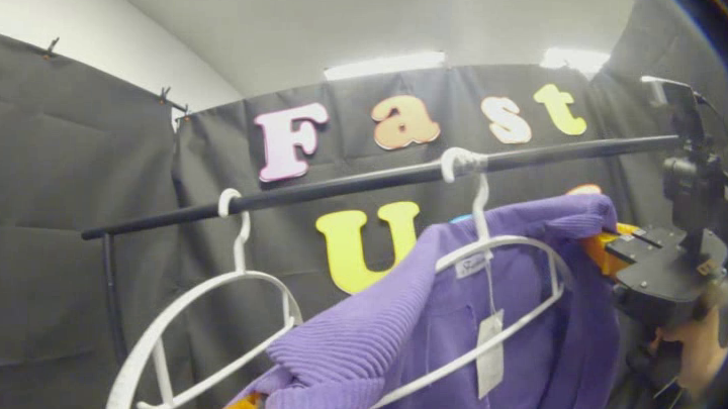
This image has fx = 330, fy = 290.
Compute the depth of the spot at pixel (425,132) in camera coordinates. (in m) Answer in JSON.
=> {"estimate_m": 1.160}
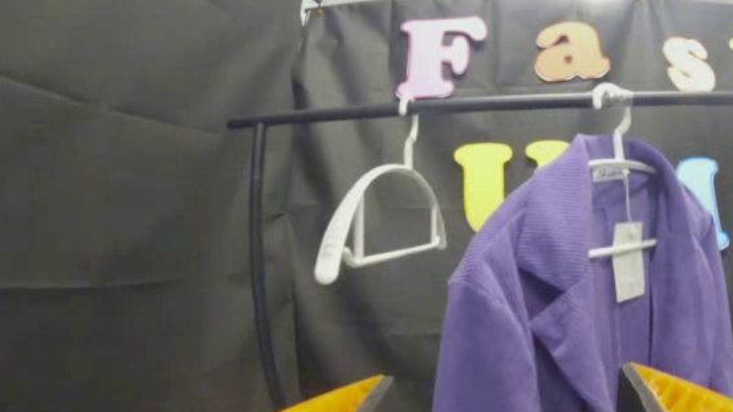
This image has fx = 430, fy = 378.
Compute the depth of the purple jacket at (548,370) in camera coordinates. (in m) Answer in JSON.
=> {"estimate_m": 0.312}
